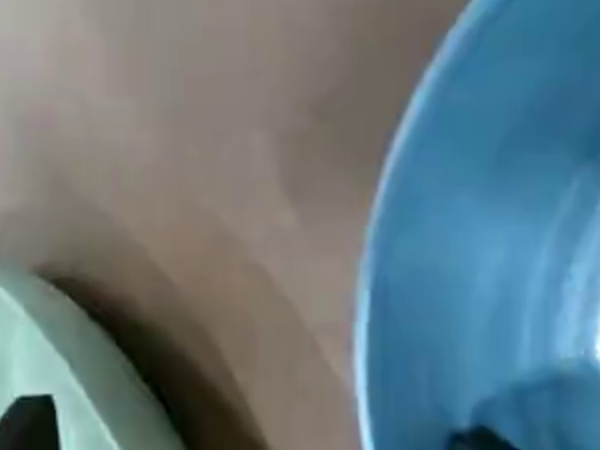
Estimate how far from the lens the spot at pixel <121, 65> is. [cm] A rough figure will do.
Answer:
20
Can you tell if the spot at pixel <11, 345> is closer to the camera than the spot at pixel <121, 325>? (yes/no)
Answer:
no
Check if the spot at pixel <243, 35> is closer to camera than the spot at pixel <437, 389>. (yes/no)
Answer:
no
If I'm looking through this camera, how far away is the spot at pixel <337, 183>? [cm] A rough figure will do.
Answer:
16
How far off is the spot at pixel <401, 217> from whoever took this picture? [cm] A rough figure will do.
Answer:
11
